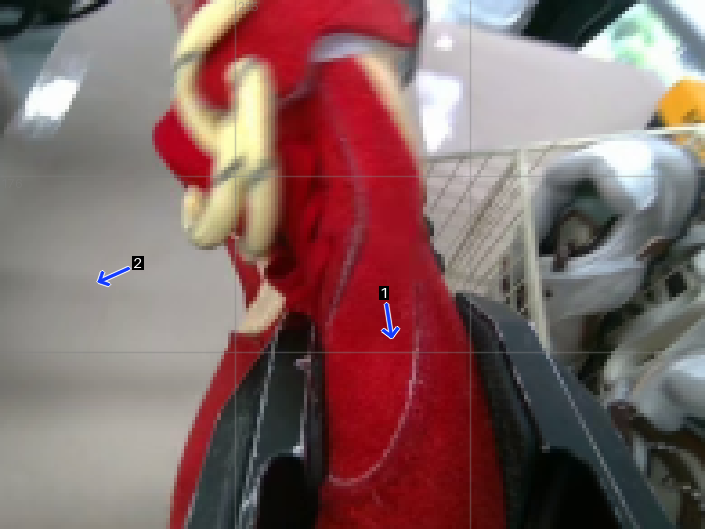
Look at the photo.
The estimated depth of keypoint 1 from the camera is 7.0 centimeters.
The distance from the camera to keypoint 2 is 28.0 centimeters.
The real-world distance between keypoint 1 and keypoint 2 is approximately 26.8 centimeters.
